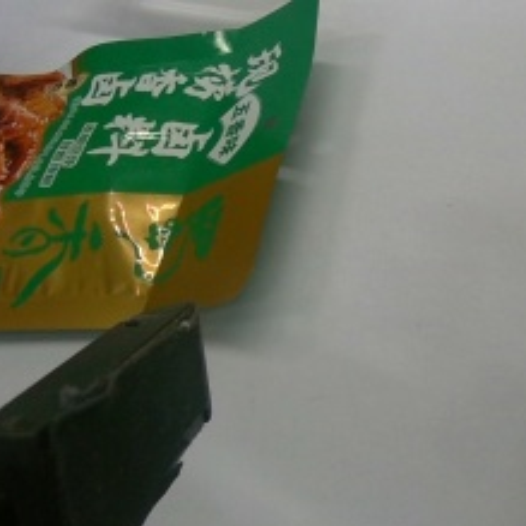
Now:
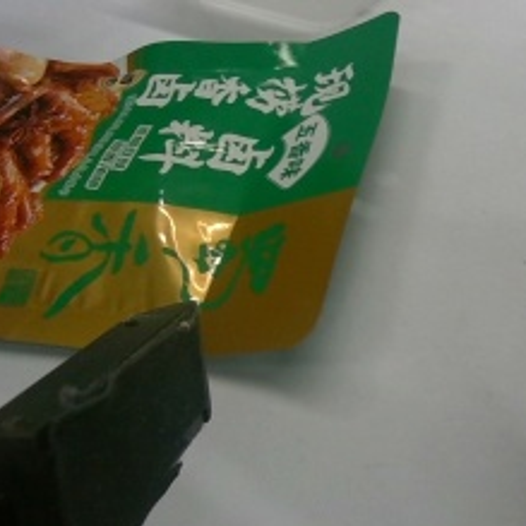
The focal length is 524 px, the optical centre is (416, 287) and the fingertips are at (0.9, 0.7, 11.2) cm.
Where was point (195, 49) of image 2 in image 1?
[133, 47]
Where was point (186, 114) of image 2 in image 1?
[128, 108]
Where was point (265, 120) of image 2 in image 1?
[203, 105]
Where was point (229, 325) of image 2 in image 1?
[179, 290]
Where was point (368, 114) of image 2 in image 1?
[294, 87]
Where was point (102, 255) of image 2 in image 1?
[60, 246]
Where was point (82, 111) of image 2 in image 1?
[32, 117]
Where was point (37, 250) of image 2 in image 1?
out of view
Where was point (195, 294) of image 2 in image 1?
[148, 269]
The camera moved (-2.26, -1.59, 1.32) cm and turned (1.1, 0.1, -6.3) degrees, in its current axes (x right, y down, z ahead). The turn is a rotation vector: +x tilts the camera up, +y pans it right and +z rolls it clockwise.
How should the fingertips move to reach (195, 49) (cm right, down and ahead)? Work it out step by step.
Same point in image 1: (133, 47)
Lens distortion: small
Corrected for the turn = (133, 47) rotated by (-1.1, -0.1, 6.3) degrees = (162, 30)
Disparity in x = 162 - 195 = -33 px
Pixels from centre = 162 - 416 = -254 px
Depth = (focal length * move right - pixels from centre * move ahead) / disparity = (524 * (-2.26) - (-254) * 1.32) / (-33) = (-1184.24 - (-335.28)) / (-33) = -848.96 / (-33) = 25.7 cm
Right of the camera ~ -10.9 cm
Down from the camera ~ -11.8 cm
Offset = (right, down, depth) - fingertips = (-10.9, -11.8, 25.7) - (0.9, 0.7, 11.2) = (-11.8, -12.5, 14.5) cm
Would the fingertips close on that exact spot? no
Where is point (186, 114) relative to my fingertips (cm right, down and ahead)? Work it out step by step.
Same point in image 1: (128, 108)
Lens distortion: small
Corrected for the turn = (128, 108) rotated by (-1.1, -0.1, 6.3) degrees = (150, 89)
Disparity in x = 150 - 186 = -36 px
Pixels from centre = 150 - 416 = -266 px
Depth = (focal length * move right - pixels from centre * move ahead) / disparity = (524 * (-2.26) - (-266) * 1.32) / (-36) = (-1184.24 - (-351.12)) / (-36) = -833.12 / (-36) = 23.1 cm
Right of the camera = (x - centre x) * depth / focal length = (186 - 416) * 23.1 / 524 = -10.1 cm
Down from the camera = (y - centre y) * depth / focal length = (114 - 287) * 23.1 / 524 = -7.6 cm
Offset = (right, down, depth) - fingertips = (-10.1, -7.6, 23.1) - (0.9, 0.7, 11.2) = (-11.0, -8.3, 11.9) cm
Would the fingertips close on that exact spot? no
